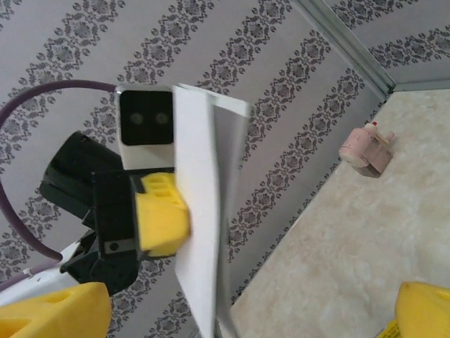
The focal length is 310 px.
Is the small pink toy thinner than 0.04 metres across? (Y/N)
N

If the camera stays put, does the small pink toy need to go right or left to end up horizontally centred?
left

